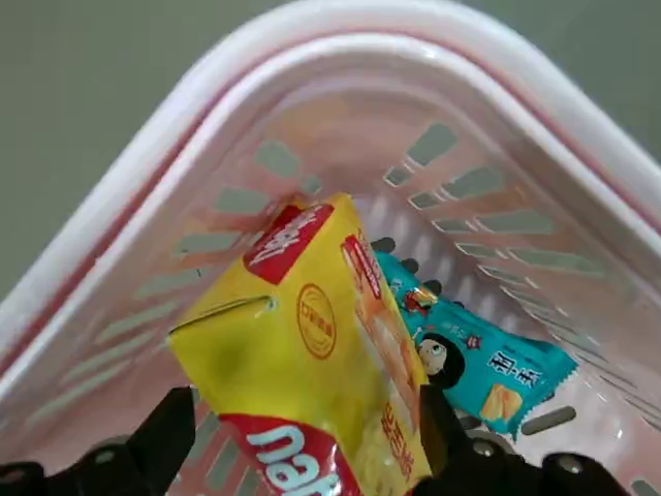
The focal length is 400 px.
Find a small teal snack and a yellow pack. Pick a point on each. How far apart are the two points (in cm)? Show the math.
Small teal snack: pixel (494, 374), depth ≈ 19.4 cm
Yellow pack: pixel (294, 348), depth ≈ 10.4 cm
Difference in the image plane ≈ 9.6 cm
Depth difference = 19.4 - 10.4 = 9.0 cm
Distance = √(difference in the image plane² + depth difference²) = √(9.6² + 9.0²) = 13.2 cm
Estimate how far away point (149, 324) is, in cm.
13.9
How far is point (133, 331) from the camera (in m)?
0.130
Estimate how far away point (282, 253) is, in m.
0.124
